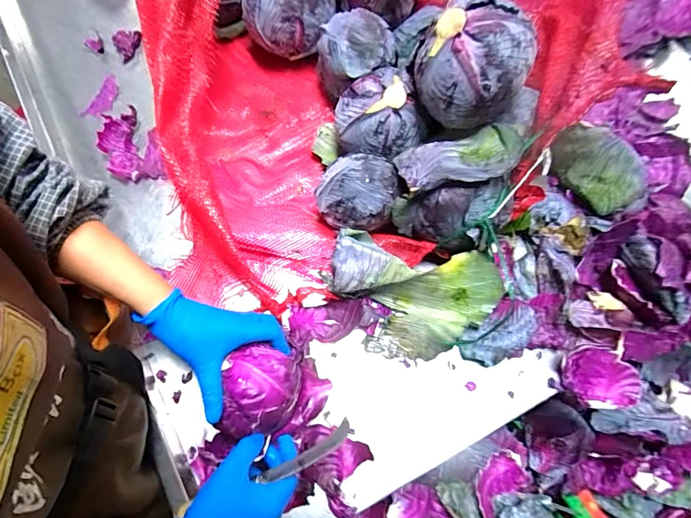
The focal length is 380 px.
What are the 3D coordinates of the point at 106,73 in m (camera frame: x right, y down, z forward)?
(-0.439, -0.339, 0.667)

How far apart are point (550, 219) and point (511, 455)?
0.37m

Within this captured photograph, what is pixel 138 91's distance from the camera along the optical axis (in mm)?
675

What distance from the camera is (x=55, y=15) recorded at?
71.5 centimetres

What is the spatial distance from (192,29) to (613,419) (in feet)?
2.85

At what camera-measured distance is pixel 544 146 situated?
1.553ft

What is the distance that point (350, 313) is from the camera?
54.6 cm

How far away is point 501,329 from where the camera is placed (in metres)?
0.53

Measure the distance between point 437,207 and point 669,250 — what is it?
312 millimetres

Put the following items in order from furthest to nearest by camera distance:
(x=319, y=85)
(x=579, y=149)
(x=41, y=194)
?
(x=319, y=85), (x=579, y=149), (x=41, y=194)

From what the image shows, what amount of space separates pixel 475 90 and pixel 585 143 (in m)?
0.23

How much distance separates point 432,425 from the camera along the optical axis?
1.656ft

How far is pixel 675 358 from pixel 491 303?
34.1 centimetres

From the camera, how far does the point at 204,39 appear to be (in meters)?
0.55

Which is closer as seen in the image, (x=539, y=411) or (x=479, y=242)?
(x=479, y=242)

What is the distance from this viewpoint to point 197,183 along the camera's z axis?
0.50 m

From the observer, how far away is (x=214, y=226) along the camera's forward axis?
19.76 inches

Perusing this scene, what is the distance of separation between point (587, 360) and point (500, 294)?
0.13m

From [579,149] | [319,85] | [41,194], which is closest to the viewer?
[41,194]

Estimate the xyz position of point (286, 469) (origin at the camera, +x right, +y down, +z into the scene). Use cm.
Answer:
(-6.2, 22.0, 38.2)

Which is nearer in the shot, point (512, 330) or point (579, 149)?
point (512, 330)

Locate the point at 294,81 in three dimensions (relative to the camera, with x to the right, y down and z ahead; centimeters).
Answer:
(-9.3, -31.2, 67.6)

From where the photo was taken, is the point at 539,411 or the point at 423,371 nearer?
the point at 423,371
